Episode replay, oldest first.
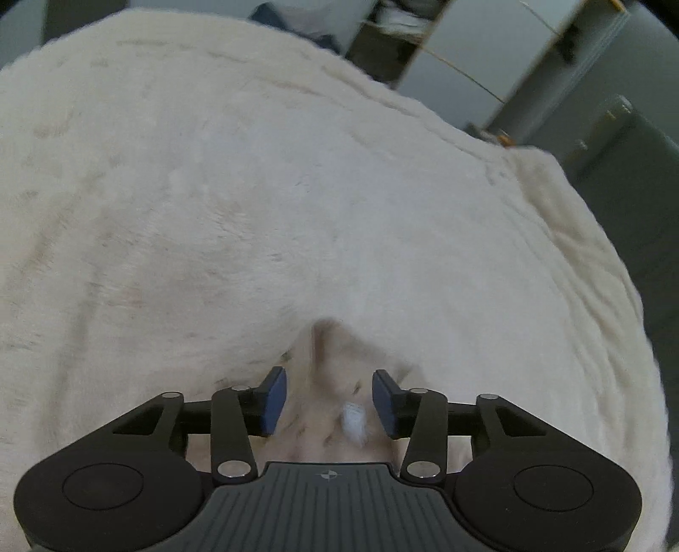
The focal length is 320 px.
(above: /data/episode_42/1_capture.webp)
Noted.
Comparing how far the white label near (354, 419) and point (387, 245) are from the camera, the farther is point (387, 245).
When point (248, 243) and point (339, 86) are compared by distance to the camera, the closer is point (248, 243).
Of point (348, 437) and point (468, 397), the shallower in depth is point (348, 437).
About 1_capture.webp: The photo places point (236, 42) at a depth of 23.4 inches.
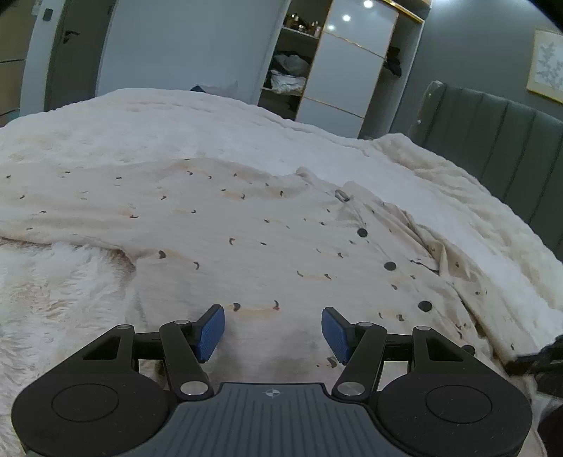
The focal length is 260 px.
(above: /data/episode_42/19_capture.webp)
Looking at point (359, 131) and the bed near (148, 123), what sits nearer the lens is the bed near (148, 123).
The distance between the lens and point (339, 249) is 11.6 inches.
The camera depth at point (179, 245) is 8.5 inches.
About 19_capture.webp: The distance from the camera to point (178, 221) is 9.9 inches.
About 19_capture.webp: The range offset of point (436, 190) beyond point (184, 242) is 25.8 inches.
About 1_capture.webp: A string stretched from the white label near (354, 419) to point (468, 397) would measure 7.0 inches.
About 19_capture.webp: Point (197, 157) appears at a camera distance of 17.0 inches.
